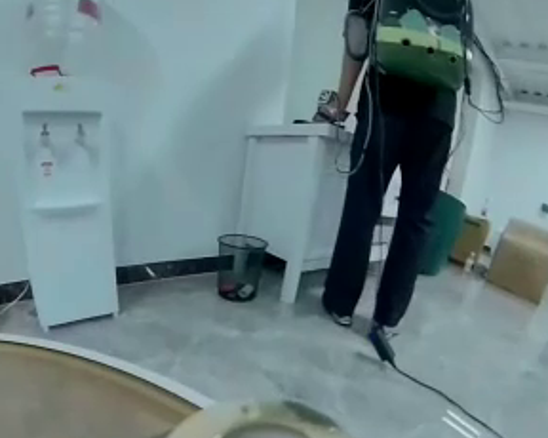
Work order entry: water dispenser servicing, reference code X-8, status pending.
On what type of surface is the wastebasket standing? A grey tiled floor
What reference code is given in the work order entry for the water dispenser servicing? X-8
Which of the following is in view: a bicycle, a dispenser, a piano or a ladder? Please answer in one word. Dispenser
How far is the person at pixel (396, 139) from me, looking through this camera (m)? 1.09
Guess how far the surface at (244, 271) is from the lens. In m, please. 1.39
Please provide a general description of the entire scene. The photo shows an indoor room with white walls, in which a person in dark trousers stands with their back to the camera beside a white desk. A white water dispenser stands on the left, and a black mesh wastebasket is on the floor next to the desk. Brown boxes and a green container are visible in the background on the right.
